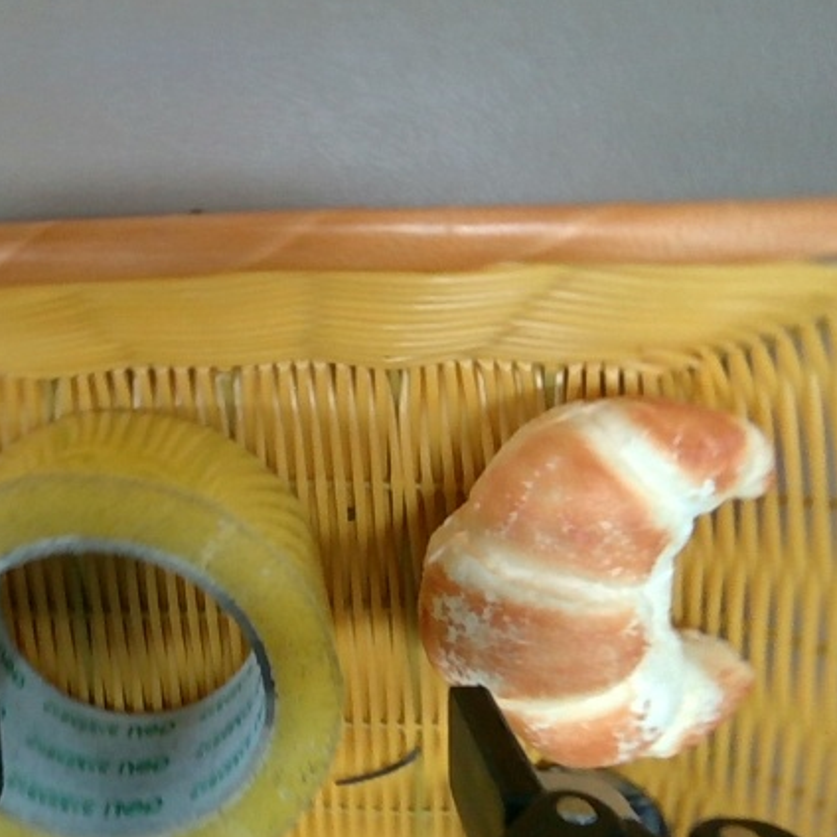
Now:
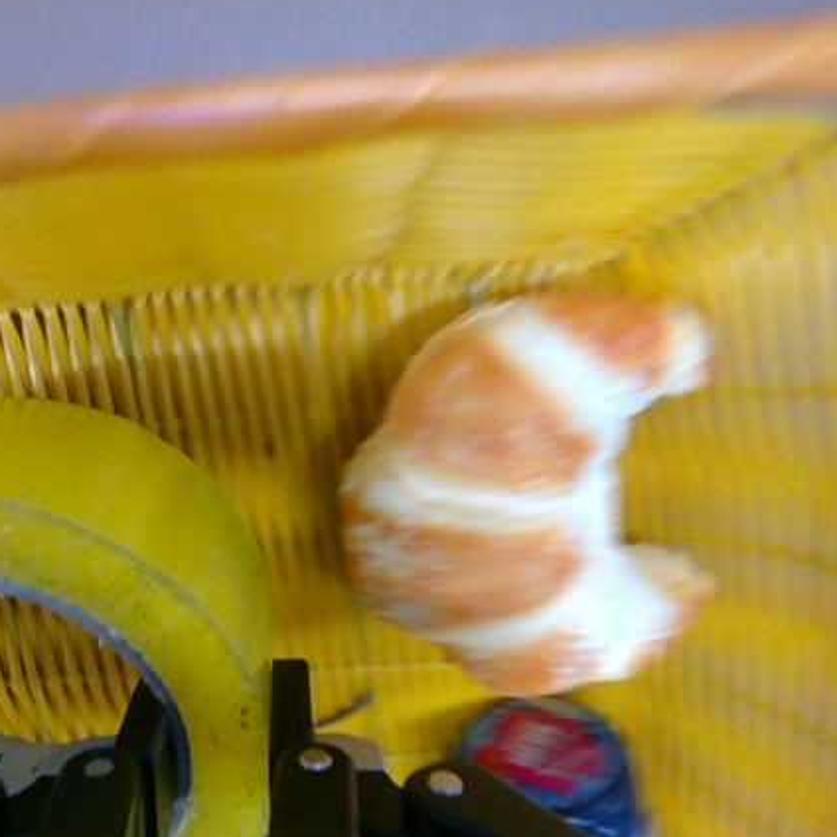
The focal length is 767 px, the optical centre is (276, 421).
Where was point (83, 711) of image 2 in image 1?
hidden
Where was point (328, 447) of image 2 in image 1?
[406, 516]
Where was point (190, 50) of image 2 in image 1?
[314, 146]
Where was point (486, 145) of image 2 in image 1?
[612, 277]
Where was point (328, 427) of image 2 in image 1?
[408, 498]
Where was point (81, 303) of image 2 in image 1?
[193, 366]
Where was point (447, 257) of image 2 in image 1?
[533, 354]
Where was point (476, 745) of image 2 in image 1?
hidden
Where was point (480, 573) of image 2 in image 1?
[556, 650]
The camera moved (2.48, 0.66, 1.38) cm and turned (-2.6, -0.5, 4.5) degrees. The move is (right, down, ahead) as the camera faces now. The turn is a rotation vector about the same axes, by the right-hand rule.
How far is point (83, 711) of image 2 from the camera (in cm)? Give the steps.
In image 1: hidden, so can't triangulate
Estimated depth ≈ 21.7 cm
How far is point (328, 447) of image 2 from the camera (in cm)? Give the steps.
In image 1: (406, 516)
Lens distortion: small
Corrected for the turn = (406, 516) rotated by (2.6, 0.5, -4.5) degrees = (418, 470)
Shift in x = 418 − 328 = 90 px
Pixels from centre = 418 − 276 = 142 px
Depth = (focal length × move right − pixels from centre × move ahead) / shift = (767 × 2.48 − 142 × 1.38) / 90 = (1902.16 − 195.96) / 90 = 1706.2 / 90 = 19.0 cm
